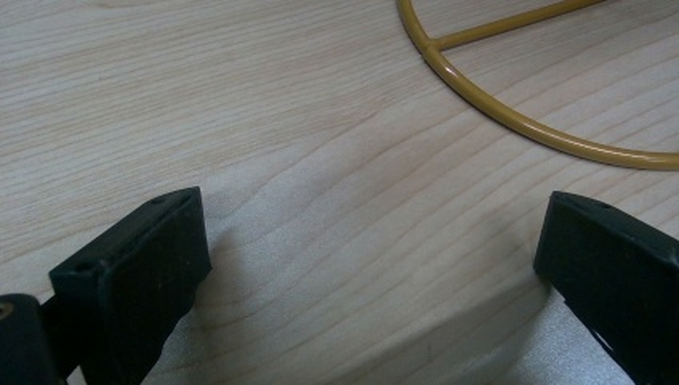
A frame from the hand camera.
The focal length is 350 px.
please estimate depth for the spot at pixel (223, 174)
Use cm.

Depth: 11.1 cm.

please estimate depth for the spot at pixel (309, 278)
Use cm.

Depth: 9.8 cm.

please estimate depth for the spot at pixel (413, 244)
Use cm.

Depth: 10.2 cm.

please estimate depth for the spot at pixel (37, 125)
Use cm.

Depth: 11.8 cm.

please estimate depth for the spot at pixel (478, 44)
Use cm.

Depth: 13.6 cm.

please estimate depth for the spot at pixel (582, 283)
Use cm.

Depth: 7.0 cm.

